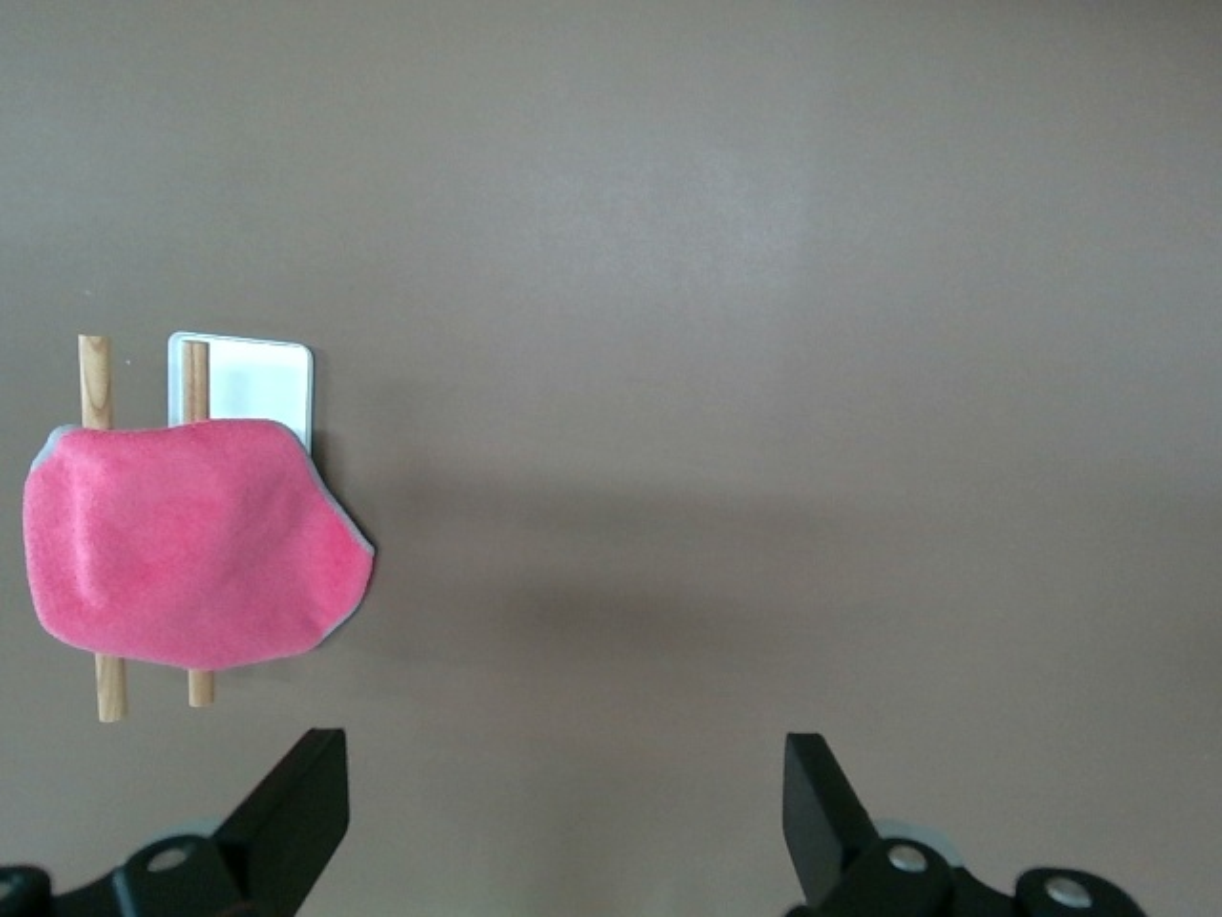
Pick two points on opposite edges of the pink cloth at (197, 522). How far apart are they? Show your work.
Real size ~ 15.8 cm
Edge pixels: (192, 425), (205, 668)
Size in pixels = sqrt((205 - 192)**2 + (668 - 425)**2) = 243 px
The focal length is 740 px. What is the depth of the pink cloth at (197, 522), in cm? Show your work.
Depth = focal length * real size / size in pixels = 740 * 15.8 / 243 = 48.1 cm
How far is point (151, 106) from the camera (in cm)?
51.7
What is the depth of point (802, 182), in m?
0.502
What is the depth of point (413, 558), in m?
0.566
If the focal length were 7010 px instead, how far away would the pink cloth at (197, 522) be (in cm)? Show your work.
Depth = focal length * real size / size in pixels = 7010 * 15.8 / 243 = 455.8 cm
